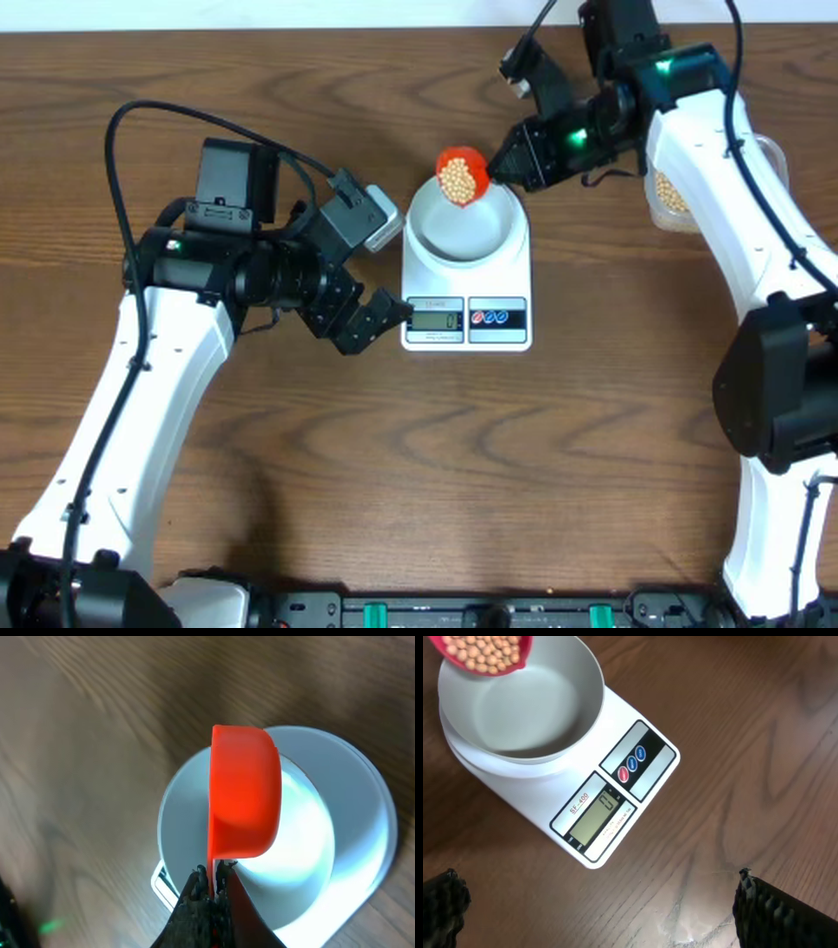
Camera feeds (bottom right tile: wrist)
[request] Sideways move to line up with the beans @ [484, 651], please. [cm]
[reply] left 8.5 centimeters
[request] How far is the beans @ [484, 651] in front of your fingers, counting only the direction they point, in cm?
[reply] 15.2 centimeters
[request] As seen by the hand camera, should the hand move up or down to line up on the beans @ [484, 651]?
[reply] up
